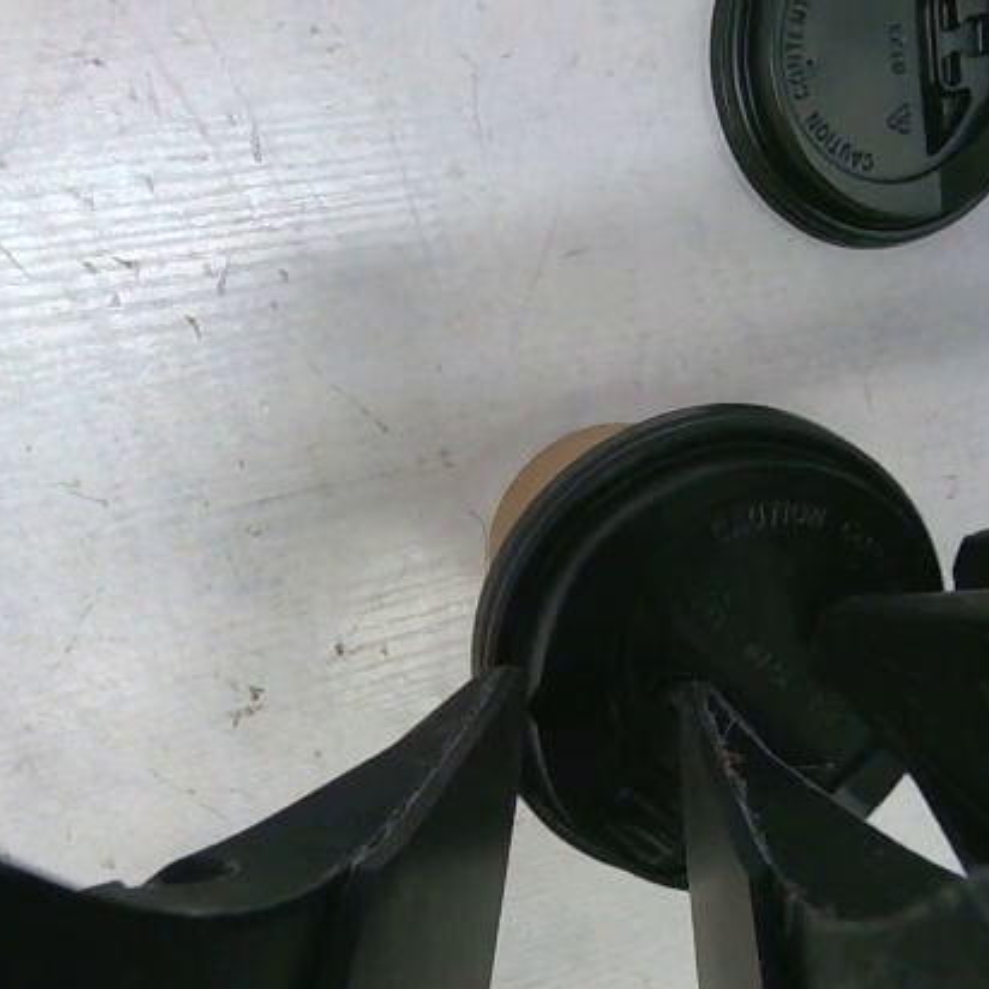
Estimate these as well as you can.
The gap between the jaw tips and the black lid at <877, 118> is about 16.6 cm.
